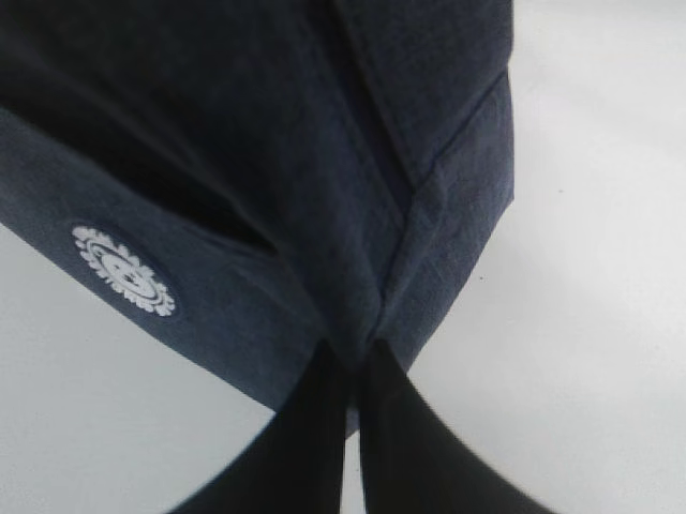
What's the range from the camera to point column 145, row 372? No need to be exact. Use a full sentence.
Looking through the camera, point column 145, row 372 is about 217 mm away.
Which is nearest the camera out of point column 189, row 469 and point column 449, row 497? Use a full sentence.
Of point column 449, row 497 and point column 189, row 469, the one nearer the lens is point column 449, row 497.
Estimate the distance from the camera to point column 555, row 386. No need to be exact. Tell me briefly.
The depth of point column 555, row 386 is 200 mm.
the depth at point column 492, row 342? No need to be exact. Use a full sentence.
The distance between the lens and point column 492, row 342 is 208 mm.
Checking: how far is point column 106, row 448 from my camera right now? No need to be exact. Answer in a sentence.
The distance between the camera and point column 106, row 448 comes out to 209 mm.
Distance of point column 16, row 298 from the lens? No need to be exact. Use a full sentence.
Seen from the camera, point column 16, row 298 lies at a depth of 234 mm.
Give an estimate of the distance between point column 449, row 497 and point column 492, row 342. No need to be exact. Use a full sentence.
The vector from point column 449, row 497 to point column 492, row 342 has a length of 152 mm.
